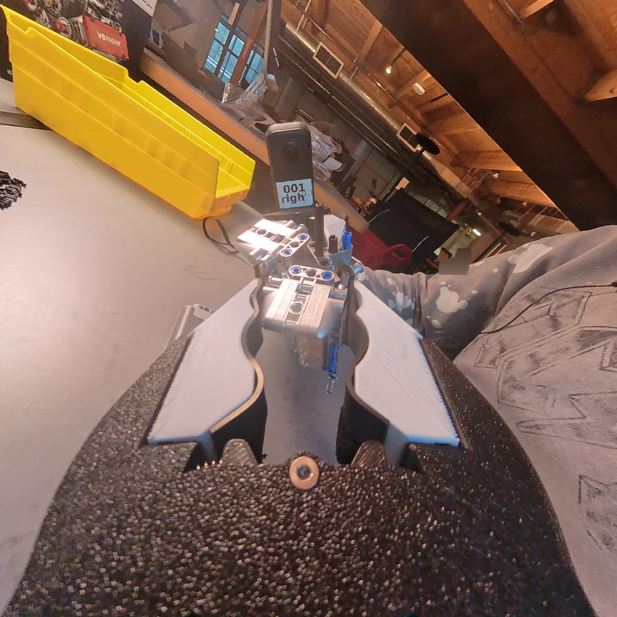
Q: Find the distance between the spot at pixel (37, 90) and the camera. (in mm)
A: 339 mm
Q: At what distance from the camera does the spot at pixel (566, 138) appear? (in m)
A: 3.198 m
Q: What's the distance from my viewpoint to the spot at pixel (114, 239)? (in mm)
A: 272 mm
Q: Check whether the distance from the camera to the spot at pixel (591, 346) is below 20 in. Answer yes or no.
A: yes
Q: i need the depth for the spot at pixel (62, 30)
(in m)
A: 0.403 m
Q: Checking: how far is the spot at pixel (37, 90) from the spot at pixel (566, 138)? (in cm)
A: 490.3 cm
